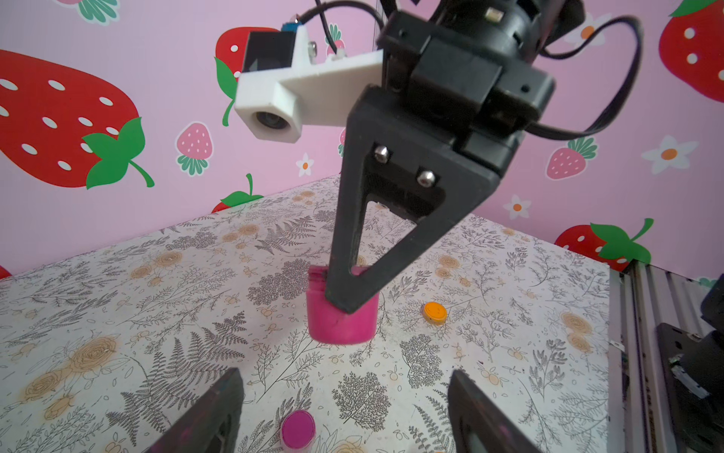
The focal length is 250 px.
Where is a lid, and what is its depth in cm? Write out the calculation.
Location: (298, 427)
Opposite edges: (281, 429), (315, 429)
Size in pixels = 315 - 281 = 34 px
True size: about 3.2 cm
Depth = focal length * true size / size in pixels = 250 * 3.2 / 34 = 23.5 cm
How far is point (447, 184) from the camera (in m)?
0.09
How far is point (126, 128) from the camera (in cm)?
44.2
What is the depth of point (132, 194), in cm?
48.2
